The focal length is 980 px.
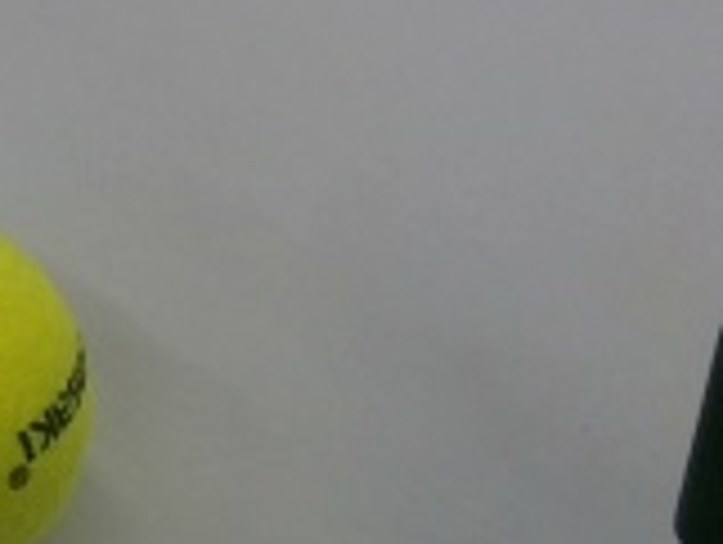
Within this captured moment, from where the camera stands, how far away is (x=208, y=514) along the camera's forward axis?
19.1 centimetres

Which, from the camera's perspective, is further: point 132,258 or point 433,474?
point 132,258

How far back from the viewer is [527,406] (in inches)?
8.79

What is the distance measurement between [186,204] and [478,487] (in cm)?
9.8

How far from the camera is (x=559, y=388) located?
22.8 cm

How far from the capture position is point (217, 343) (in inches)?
8.63

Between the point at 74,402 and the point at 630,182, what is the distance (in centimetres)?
17.1

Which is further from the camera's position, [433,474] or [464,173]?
[464,173]

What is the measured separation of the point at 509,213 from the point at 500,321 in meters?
0.04

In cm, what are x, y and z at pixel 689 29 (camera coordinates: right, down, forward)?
(9.3, -7.0, 32.7)

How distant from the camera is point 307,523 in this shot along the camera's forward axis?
0.19 m

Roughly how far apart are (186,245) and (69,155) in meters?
0.04

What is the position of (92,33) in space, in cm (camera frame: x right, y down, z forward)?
(-7.8, -7.0, 28.3)

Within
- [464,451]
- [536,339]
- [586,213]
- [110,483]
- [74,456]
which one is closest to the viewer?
[74,456]

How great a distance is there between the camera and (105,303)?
0.724ft

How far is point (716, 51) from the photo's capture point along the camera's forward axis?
320mm

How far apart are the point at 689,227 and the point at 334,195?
88 mm

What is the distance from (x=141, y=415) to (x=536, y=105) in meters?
0.15

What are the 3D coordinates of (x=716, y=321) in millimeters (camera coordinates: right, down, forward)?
(79, 12, 249)

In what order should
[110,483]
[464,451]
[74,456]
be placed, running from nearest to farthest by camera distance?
[74,456] → [110,483] → [464,451]

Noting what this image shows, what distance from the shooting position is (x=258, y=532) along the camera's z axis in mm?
191

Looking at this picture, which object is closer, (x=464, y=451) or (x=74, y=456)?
(x=74, y=456)

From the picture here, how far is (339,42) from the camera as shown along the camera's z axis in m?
0.30
